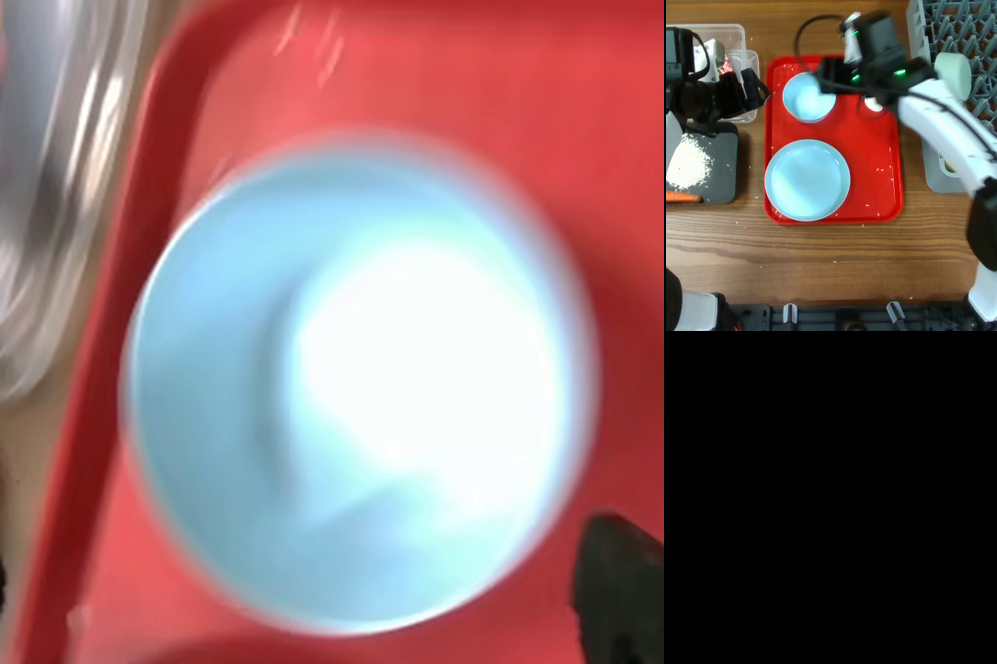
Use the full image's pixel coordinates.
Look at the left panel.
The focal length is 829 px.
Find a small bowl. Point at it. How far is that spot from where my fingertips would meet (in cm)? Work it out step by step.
Where the fingertips would meet: at (279, 550), depth ≈ 9.5 cm
Small bowl: at (354, 390), depth ≈ 24.5 cm
Forward = object depth − fingertip depth = 24.5 − 9.5 = 15.0 cm
Right of the fingertips ≈ 2.2 cm
Down from the fingertips ≈ 0.8 cm
Total distance = √(forward² + right² + down²) = √(15.0² + 2.2² + 0.8²) = 15.2 cm
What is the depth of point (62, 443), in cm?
27.5
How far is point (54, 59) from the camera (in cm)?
30.5
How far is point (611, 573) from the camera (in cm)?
8.4
